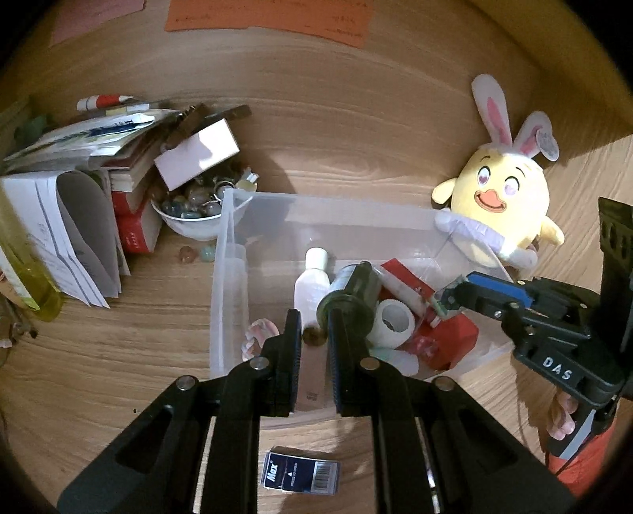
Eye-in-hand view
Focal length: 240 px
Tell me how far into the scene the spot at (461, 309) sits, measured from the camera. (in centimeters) 16.2 centimeters.
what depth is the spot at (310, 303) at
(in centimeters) 18.8 centimeters.
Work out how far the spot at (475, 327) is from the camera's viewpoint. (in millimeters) 188 millimeters.
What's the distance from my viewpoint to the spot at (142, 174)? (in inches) 6.1 inches.
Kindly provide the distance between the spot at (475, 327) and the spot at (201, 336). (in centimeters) 24.4 centimeters.
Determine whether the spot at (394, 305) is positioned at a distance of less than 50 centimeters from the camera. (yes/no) Yes.
